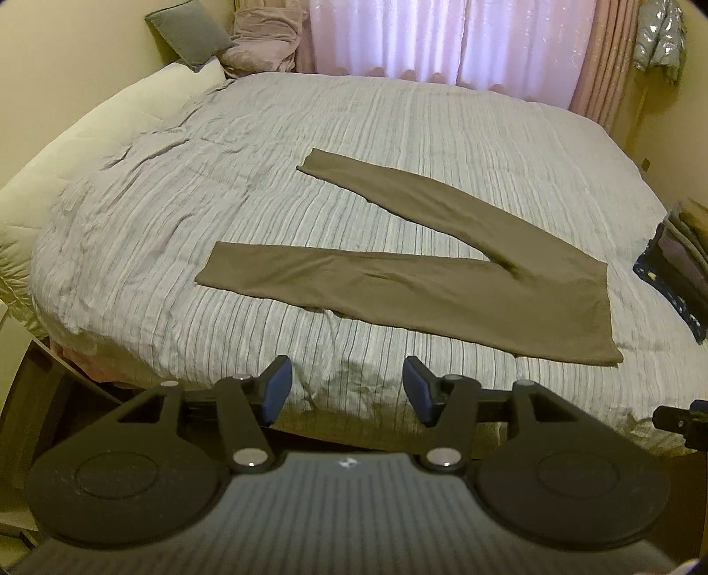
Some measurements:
What's the z-distance of pixel (388, 379) from the camera? Use a full sentence.
Looking through the camera, pixel (388, 379) is about 0.45m away.
Check: pixel (313, 170) nearer than 1m to camera?
Yes.
Depth to pixel (614, 189), please. Use a full sentence.
The camera sees pixel (614, 189) at a depth of 0.79m.
Need to know how much deeper pixel (603, 186) is than pixel (505, 236). Use a full sentence.
The range offset of pixel (603, 186) beyond pixel (505, 236) is 0.15m.
How far away does pixel (94, 297) sit from the point where this was shot? Use a full sentence.
Pixel (94, 297) sits 0.52m from the camera.
Measure pixel (505, 236) to pixel (388, 379), straight line. Use a full sentence.
The real-world distance between pixel (505, 236) and pixel (388, 379) is approximately 0.42m.
Depth reading at pixel (544, 270)? Use a full sentence.
Relative to the camera, pixel (544, 270) sits at a depth of 0.58m.
